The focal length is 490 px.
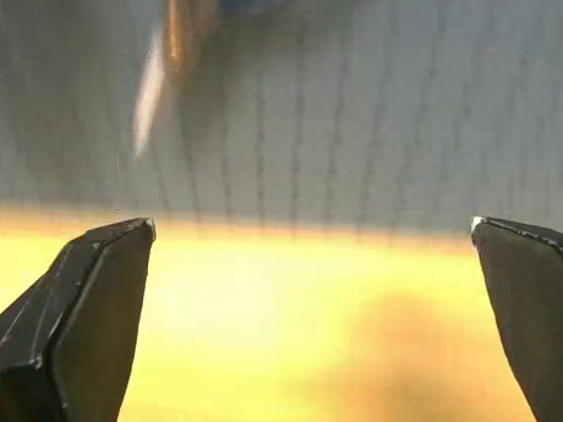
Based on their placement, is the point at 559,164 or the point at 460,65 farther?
the point at 559,164

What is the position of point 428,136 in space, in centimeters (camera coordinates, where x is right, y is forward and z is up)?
(9.0, 29.4, 4.6)

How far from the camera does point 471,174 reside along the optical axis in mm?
311

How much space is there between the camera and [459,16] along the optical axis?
24.1 centimetres

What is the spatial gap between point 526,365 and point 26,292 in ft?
0.28

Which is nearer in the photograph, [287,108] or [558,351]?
[558,351]

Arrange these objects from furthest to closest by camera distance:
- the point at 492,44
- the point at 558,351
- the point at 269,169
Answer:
the point at 269,169
the point at 492,44
the point at 558,351

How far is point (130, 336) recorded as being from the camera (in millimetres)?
88

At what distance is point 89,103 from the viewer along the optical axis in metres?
0.30

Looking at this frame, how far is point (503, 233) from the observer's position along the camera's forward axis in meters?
0.10

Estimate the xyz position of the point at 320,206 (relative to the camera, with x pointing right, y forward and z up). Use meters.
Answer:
(0.027, 0.348, 0.004)

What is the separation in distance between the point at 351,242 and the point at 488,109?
0.14 metres

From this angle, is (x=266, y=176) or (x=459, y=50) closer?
(x=459, y=50)

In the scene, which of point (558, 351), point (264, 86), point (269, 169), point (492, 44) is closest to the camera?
point (558, 351)

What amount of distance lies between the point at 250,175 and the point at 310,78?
0.09m

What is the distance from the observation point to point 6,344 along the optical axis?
0.06 meters

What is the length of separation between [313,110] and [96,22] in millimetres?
133

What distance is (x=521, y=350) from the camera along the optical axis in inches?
3.48

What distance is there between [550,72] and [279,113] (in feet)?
0.49

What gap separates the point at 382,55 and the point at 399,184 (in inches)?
3.75

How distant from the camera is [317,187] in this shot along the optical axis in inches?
13.20

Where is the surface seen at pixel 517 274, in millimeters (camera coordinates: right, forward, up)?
(44, 91, -12)

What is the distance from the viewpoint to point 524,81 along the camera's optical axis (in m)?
0.26
